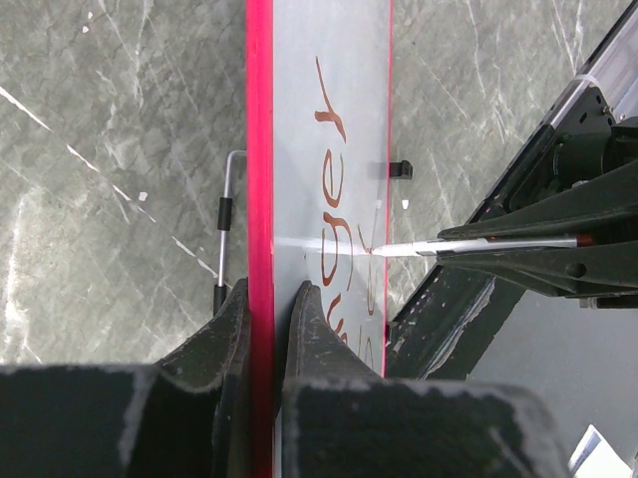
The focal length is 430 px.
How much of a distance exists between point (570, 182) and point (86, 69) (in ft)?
1.62

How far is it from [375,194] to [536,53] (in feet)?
1.06

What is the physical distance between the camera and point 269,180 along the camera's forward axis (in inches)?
4.36

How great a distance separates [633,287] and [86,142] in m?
0.34

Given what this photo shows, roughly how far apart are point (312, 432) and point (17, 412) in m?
0.02

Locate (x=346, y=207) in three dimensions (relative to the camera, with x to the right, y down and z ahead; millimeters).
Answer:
(13, -15, 211)

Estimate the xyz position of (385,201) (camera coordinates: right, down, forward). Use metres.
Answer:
(0.056, -0.032, 0.372)

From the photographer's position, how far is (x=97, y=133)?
0.30 metres

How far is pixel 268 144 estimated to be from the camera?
11.0 cm

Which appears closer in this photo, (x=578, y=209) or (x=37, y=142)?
(x=578, y=209)

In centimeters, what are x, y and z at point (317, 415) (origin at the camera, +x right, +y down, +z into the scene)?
(0.0, 1.4, 3.4)

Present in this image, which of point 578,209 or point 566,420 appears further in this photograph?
point 566,420

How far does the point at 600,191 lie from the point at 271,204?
18.7 cm

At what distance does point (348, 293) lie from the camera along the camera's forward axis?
0.22 meters

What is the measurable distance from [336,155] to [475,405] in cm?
15.9

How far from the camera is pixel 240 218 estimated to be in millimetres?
358

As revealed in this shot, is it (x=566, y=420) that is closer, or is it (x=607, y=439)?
(x=566, y=420)

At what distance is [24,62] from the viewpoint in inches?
10.89

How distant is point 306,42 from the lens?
14.1cm

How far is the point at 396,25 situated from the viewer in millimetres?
406

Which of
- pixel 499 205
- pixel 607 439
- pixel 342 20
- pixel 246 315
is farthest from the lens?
pixel 607 439

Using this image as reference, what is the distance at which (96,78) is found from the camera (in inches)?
11.69

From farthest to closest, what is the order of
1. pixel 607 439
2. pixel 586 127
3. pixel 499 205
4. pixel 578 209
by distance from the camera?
pixel 607 439
pixel 586 127
pixel 499 205
pixel 578 209
